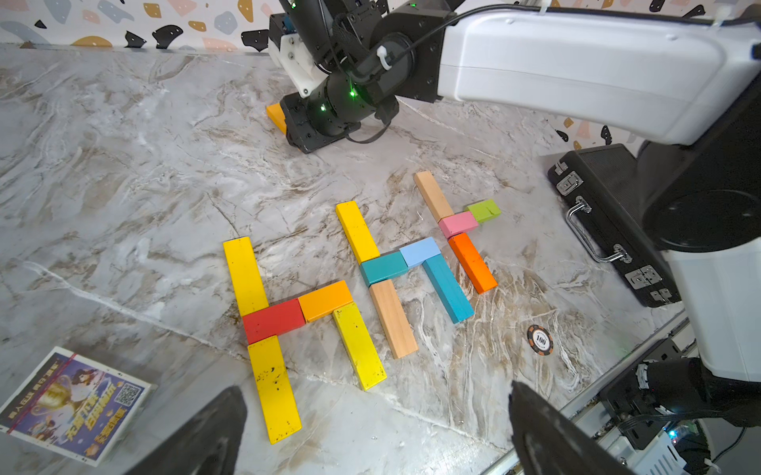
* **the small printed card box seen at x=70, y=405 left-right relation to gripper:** Left
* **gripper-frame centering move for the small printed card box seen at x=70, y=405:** 26 cm left / 12 cm down
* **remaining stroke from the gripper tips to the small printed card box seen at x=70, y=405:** 8 cm
